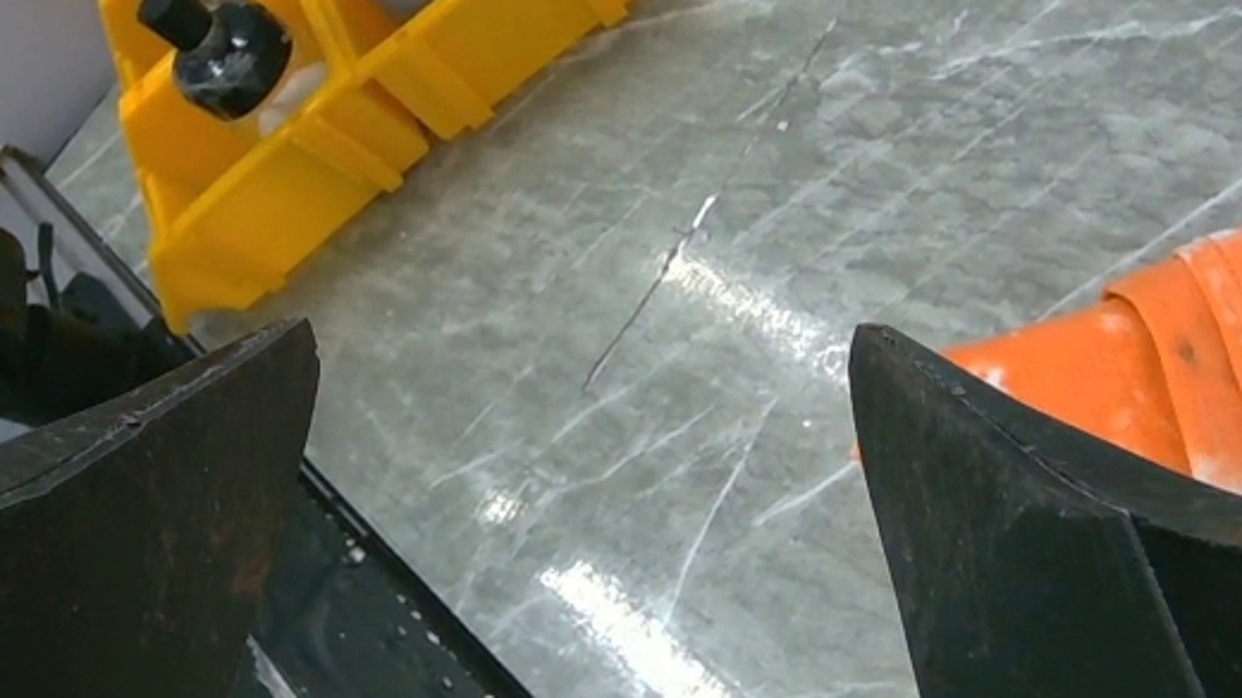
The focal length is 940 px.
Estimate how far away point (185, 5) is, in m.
0.419
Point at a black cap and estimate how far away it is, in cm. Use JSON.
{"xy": [170, 10], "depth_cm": 41.4}
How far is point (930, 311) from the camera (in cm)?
35.9
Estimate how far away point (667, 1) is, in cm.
49.0
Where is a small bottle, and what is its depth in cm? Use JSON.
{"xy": [240, 65], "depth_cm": 43.5}
